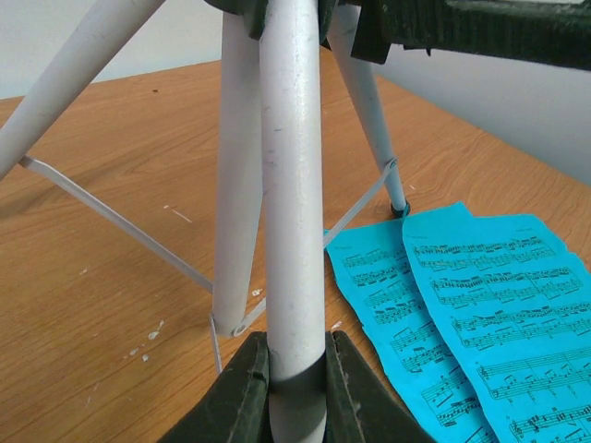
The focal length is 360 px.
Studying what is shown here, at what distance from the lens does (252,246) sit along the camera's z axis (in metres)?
0.167

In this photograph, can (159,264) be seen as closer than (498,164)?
Yes

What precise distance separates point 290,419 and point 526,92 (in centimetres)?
65.2

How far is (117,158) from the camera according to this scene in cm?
37.6

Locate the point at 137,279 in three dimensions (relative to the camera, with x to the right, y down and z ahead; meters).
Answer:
(-0.121, 0.044, 0.279)

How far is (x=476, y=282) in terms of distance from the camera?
333 millimetres

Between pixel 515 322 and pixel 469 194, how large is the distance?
180 millimetres

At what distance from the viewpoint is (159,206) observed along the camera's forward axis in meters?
0.338

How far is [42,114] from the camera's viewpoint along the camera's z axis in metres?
0.144

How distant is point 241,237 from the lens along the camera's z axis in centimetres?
15.6

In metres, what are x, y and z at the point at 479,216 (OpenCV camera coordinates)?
(0.214, -0.007, 0.411)

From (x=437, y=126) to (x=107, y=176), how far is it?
1.528ft

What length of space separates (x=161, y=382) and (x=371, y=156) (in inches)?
13.86

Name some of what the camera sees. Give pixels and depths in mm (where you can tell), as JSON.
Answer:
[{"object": "thin flat brace", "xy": [111, 218]}, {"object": "pages", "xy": [462, 305], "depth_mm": 311}]

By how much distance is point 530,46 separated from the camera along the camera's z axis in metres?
0.082

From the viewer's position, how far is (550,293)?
0.340 m

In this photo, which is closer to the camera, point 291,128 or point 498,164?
point 291,128

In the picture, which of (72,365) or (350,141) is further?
(350,141)
